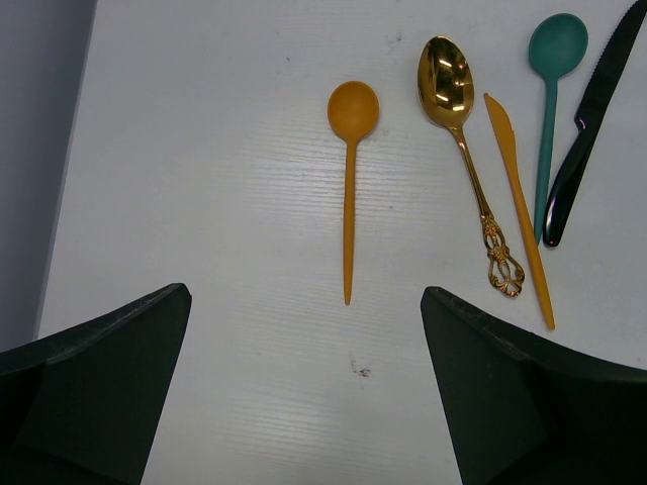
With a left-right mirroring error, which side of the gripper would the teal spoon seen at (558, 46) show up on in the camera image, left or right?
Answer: Left
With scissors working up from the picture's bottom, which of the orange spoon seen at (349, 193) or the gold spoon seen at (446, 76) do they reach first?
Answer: The orange spoon
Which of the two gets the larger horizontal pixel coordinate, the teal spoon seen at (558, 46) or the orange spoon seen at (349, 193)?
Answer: The teal spoon
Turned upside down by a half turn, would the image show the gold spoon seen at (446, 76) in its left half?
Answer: Yes
